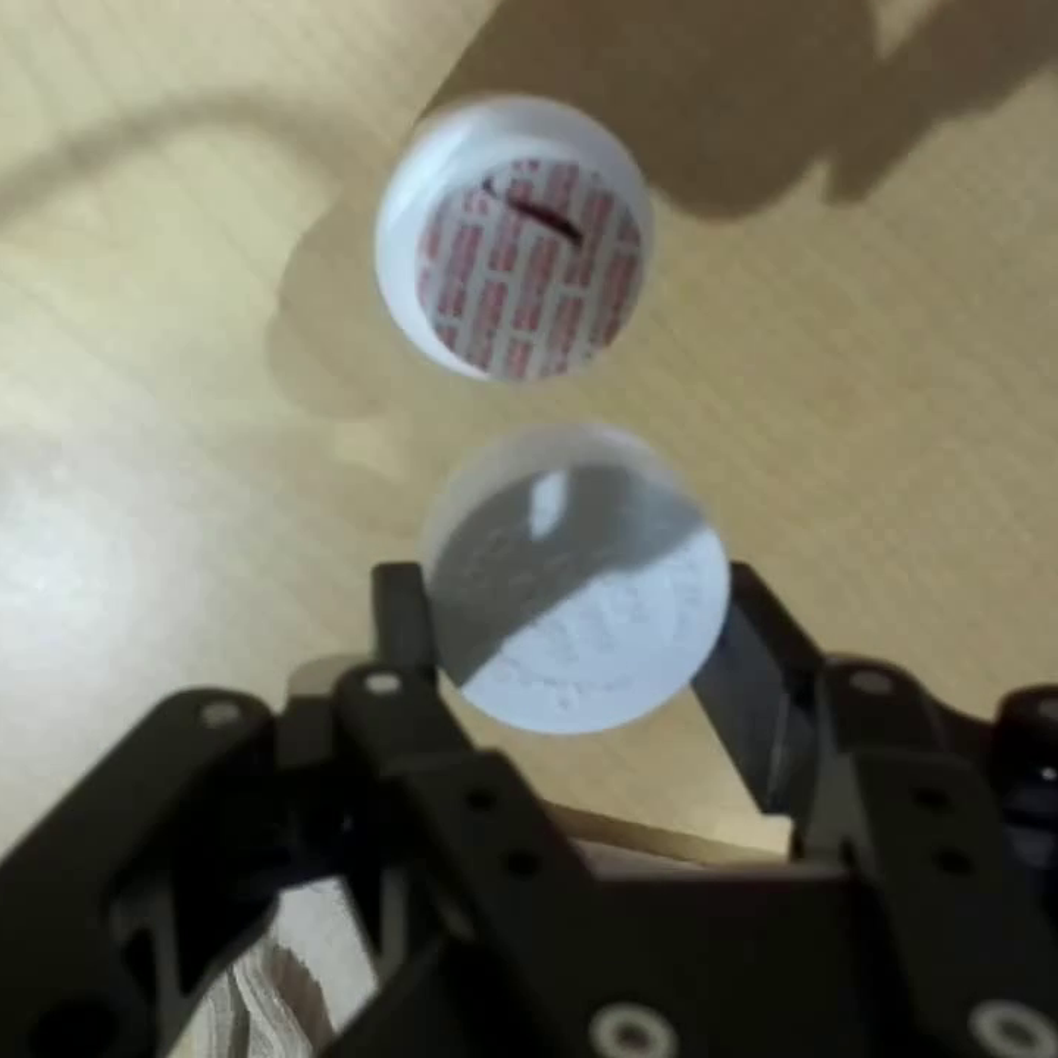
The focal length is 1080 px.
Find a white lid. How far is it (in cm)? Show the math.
Position in the image: (573, 556)
Endpoints: (552, 426), (603, 727)
Size in the image = √((603 − 552)² + (727 − 426)²) = 305 px
Real size ≈ 4.5 cm
Depth = focal length × real size / size in the image = 1080 × 4.5 / 305 = 15.9 cm
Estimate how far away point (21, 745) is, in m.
0.31
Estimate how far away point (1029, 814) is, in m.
0.12
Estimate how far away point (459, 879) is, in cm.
8.7
